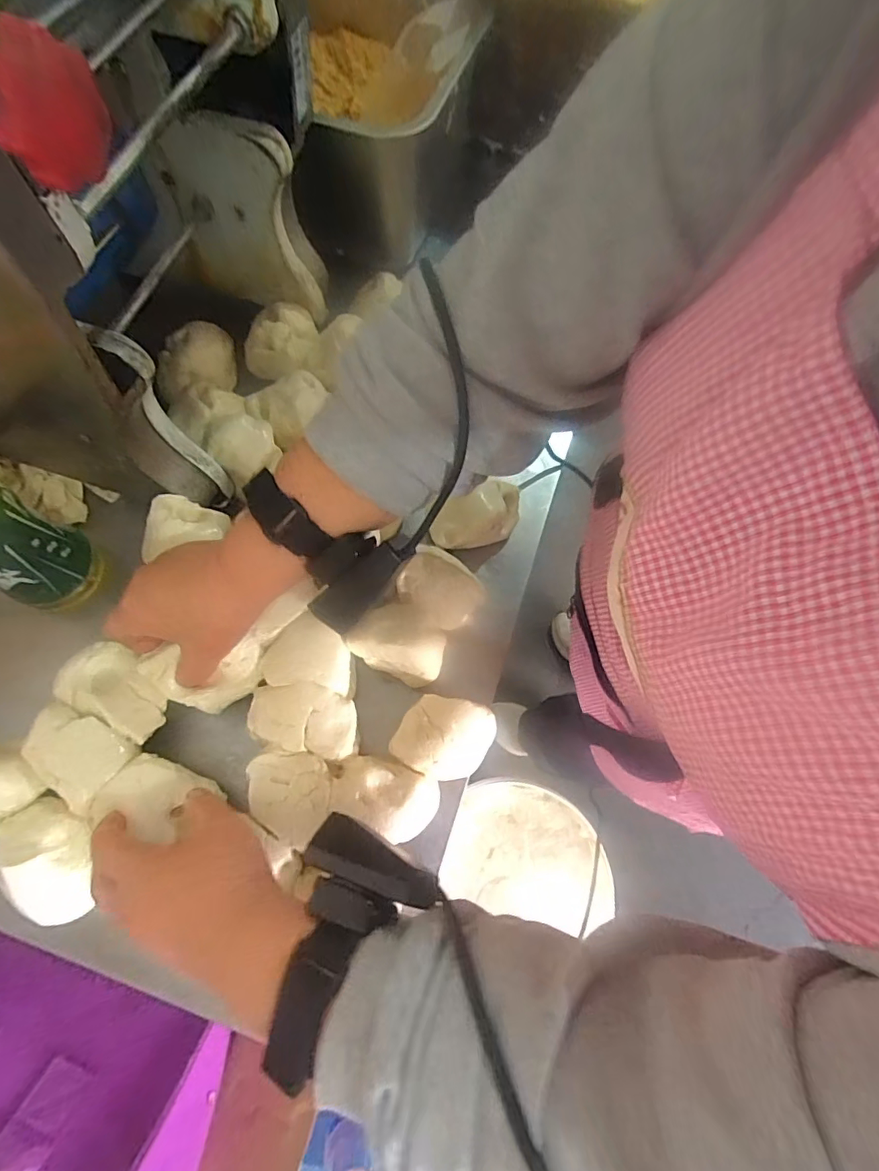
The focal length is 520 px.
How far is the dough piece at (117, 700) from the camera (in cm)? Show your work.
Edge pixels: (62, 666), (165, 722)
Actual size ~ 8.5 cm
Size in pixels = sqrt((165 - 62)**2 + (722 - 666)**2) = 117 px
Depth = focal length * actual size / size in pixels = 520 * 8.5 / 117 = 37.8 cm
